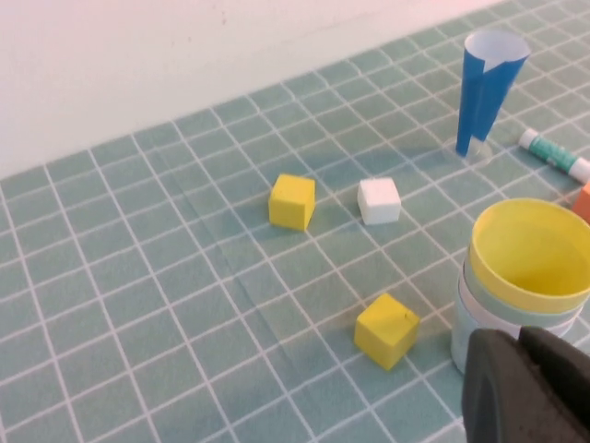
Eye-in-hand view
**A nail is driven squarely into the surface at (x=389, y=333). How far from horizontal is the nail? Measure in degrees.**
about 88°

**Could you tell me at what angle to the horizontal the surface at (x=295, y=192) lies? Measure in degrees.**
about 2°

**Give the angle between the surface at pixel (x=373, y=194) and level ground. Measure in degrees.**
about 1°

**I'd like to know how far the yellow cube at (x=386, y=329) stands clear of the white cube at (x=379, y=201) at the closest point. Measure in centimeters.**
about 10.6 centimeters

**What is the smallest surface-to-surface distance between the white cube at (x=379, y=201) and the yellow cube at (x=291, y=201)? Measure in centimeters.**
about 4.3 centimeters

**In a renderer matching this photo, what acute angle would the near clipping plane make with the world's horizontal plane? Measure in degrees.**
about 43°

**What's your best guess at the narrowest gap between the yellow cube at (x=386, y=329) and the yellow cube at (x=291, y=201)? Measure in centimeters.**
about 11.5 centimeters

